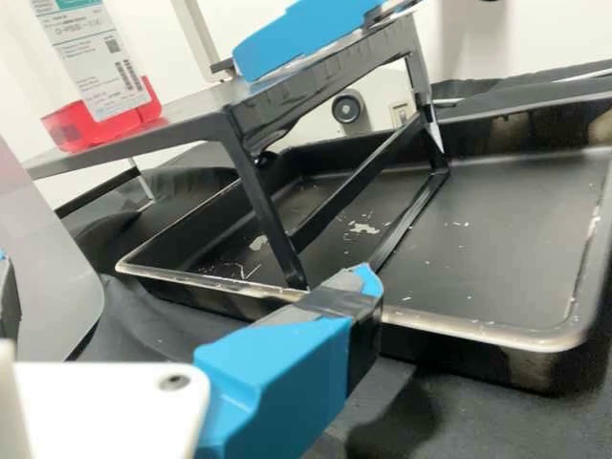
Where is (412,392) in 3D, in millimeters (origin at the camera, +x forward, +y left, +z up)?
(210, -53, -79)

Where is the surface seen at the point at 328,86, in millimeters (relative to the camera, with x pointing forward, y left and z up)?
(259, -15, 87)

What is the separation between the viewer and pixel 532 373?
17.5 cm

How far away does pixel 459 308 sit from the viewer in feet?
0.822

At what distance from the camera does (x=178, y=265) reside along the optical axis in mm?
439

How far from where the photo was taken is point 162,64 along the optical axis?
1088 millimetres

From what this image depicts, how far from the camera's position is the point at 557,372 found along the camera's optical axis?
17.1cm

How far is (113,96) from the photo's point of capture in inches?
12.15

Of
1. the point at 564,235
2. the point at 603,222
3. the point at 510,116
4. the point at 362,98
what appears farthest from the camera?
the point at 362,98

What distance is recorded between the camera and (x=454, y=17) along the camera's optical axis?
0.653m

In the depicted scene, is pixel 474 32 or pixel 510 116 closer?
pixel 510 116

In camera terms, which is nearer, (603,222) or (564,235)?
(603,222)

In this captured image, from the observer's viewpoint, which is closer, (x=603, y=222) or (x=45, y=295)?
(x=603, y=222)

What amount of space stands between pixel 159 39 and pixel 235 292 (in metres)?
0.978

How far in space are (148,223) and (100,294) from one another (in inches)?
10.78

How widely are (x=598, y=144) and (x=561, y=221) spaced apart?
10.9 cm

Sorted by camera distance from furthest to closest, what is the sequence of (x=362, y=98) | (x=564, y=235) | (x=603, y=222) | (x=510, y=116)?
(x=362, y=98), (x=510, y=116), (x=564, y=235), (x=603, y=222)

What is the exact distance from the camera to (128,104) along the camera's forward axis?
31.5 cm

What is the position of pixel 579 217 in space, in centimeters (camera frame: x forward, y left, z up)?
(28.4, -18.0, 0.9)

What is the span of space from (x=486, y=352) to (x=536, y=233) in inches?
5.55

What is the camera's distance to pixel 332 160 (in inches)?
20.33

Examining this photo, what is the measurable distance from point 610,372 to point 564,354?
4.2 centimetres

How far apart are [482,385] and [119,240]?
553 mm
